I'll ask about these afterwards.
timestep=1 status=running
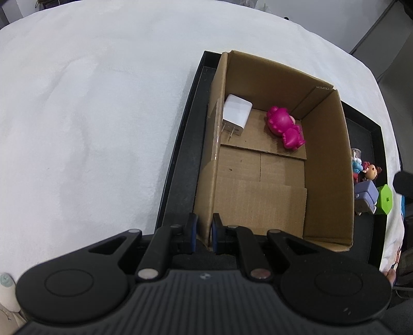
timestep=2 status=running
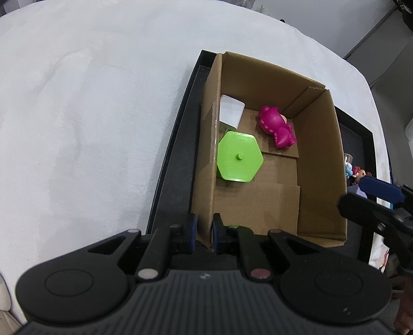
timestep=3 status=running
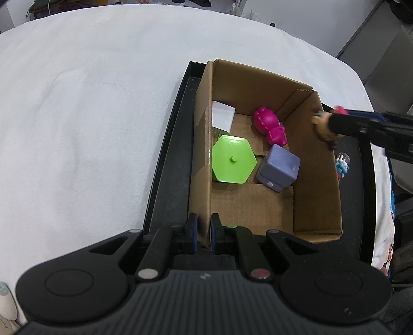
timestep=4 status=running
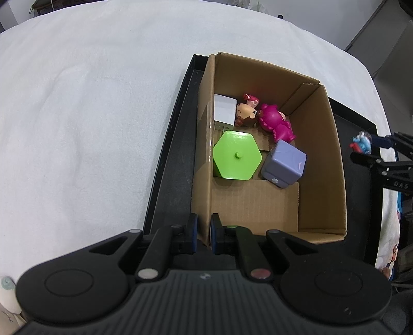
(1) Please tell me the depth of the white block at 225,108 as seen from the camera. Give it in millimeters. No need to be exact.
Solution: 243 mm
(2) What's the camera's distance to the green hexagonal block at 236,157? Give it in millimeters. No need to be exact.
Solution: 202 mm
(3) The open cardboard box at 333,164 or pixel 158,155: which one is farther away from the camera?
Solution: pixel 158,155
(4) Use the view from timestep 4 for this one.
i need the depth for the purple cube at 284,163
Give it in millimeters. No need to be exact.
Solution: 211 mm
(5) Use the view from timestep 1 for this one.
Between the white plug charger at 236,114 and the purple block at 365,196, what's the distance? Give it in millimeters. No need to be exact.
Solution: 251 mm
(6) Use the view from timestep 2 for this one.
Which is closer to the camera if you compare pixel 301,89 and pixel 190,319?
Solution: pixel 190,319
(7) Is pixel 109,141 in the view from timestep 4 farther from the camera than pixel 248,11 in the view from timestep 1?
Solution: no
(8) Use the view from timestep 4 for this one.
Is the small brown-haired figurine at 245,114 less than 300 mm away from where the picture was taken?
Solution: yes
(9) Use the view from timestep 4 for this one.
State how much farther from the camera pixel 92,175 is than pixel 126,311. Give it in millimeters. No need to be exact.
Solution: 184 mm
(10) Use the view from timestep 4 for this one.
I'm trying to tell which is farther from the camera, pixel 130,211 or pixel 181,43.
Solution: pixel 181,43
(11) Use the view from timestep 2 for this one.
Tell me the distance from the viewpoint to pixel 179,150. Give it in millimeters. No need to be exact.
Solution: 241 mm
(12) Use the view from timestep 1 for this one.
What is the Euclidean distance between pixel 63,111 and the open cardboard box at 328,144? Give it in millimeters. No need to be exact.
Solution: 385 mm
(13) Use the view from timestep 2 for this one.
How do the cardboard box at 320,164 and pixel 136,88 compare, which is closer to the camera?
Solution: the cardboard box at 320,164
